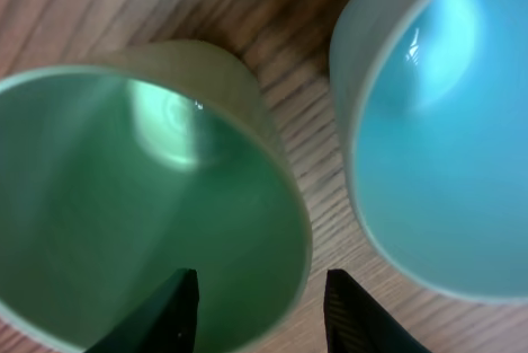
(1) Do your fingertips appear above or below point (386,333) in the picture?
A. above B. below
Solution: A. above
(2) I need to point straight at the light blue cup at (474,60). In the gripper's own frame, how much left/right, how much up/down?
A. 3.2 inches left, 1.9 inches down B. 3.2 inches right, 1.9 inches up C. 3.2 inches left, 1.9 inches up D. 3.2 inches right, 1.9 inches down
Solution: B. 3.2 inches right, 1.9 inches up
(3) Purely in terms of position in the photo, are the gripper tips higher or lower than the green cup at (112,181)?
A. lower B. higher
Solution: A. lower
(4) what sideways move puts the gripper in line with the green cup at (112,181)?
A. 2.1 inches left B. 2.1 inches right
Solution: A. 2.1 inches left
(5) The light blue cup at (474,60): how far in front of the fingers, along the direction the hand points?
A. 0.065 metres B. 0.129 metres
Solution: A. 0.065 metres
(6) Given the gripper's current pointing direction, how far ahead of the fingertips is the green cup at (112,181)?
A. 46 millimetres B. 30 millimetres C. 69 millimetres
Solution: A. 46 millimetres
